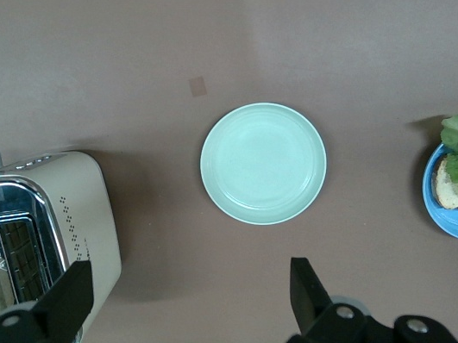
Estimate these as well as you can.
**Of the mint-green plate near (x=262, y=157) and the toaster near (x=42, y=211), which one is farther from the camera?
A: the mint-green plate
B: the toaster**
A

**Ignore everything else; how wide is the mint-green plate near (x=262, y=157)?
A: 338mm
B: 198mm
C: 116mm**
B

**Work out how far the bread slice near (x=448, y=196) is from the camera's viewpoint.
A: 179mm
B: 531mm
C: 369mm
D: 257mm**
B

